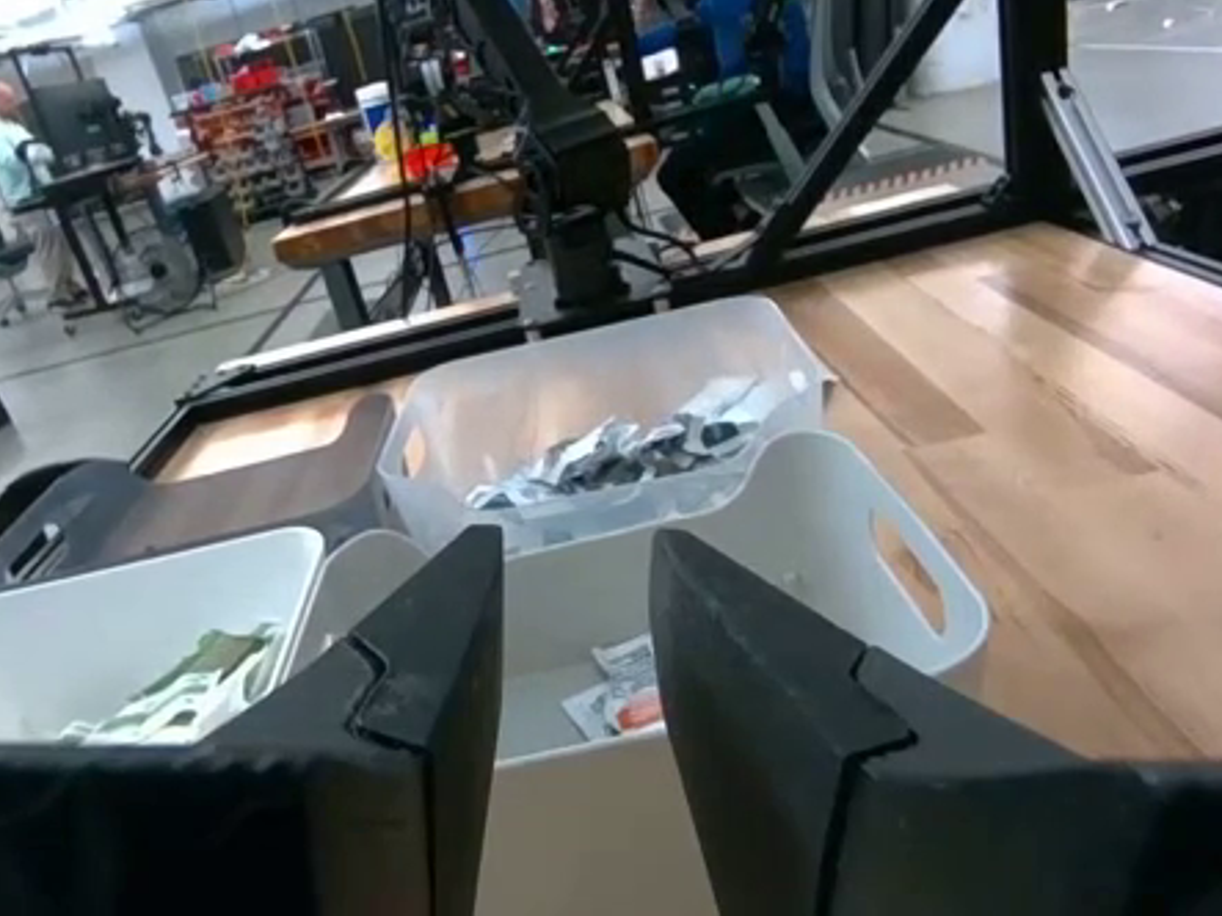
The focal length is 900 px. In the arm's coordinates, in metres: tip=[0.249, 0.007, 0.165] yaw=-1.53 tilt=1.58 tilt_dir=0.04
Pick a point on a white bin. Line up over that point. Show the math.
White bin: at (809, 536)
Where the gripper would land: below the image
Gap right in the image ≈ 0.078 m
Gap up in the image ≈ 0.229 m
Image right, in the arm's axes = (cos(yaw), sin(yaw)) = (cos(-1.53), sin(-1.53)) = (0.041, -0.999)
Image up, in the arm's axes = (-sin(yaw), cos(yaw)) = (0.999, 0.041)
Move = gap right × image right + gap up × image up = 0.078 × (0.041, -0.999) + 0.229 × (0.999, 0.041) = (0.232, -0.069) m
Target = tip + move = (0.249, 0.007) + (0.232, -0.069) = (0.481, -0.062) m
Length of the move = √(0.232² + (-0.069)²) = 0.242 m
Lined up to begin with (within 0.02 m)? 0.242 ≥ 0.02, so no
